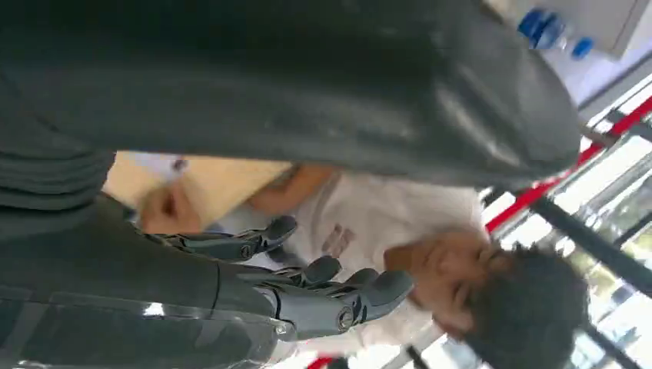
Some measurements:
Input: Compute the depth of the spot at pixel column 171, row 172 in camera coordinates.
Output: 21.6 inches
